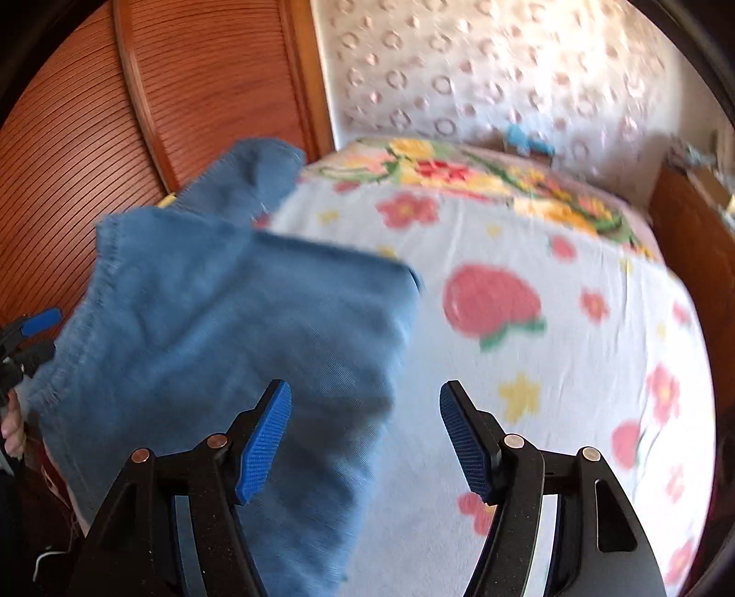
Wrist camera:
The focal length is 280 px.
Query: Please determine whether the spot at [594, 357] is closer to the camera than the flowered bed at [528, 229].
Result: Yep.
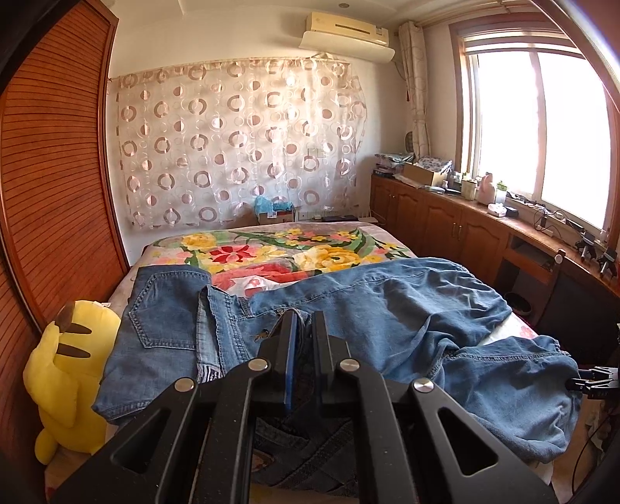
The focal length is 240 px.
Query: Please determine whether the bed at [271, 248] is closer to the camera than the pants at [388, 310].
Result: Nope.
